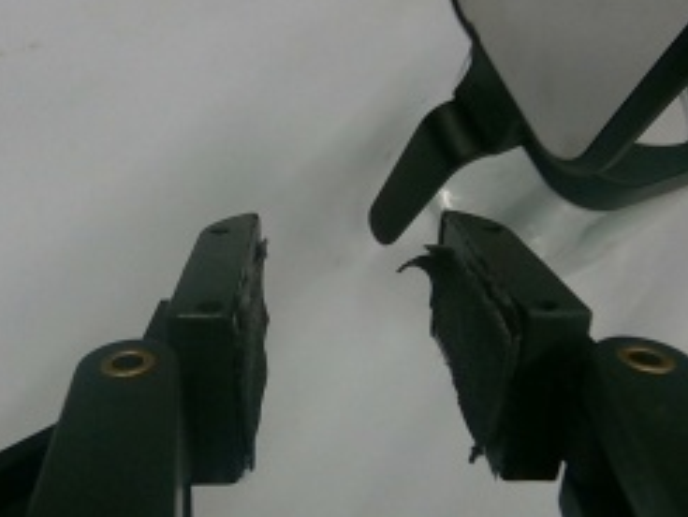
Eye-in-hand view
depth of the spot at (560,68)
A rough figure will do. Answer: 14 cm
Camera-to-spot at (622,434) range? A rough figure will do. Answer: 7 cm
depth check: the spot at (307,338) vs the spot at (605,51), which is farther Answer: the spot at (307,338)
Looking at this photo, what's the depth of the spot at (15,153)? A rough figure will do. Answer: 22 cm
